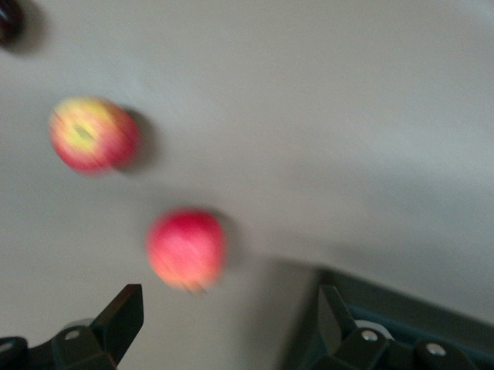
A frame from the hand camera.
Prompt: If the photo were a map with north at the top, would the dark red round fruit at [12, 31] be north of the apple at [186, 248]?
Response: yes

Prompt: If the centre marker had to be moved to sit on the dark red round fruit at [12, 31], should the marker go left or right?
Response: left

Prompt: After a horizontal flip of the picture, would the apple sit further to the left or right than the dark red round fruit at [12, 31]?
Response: left

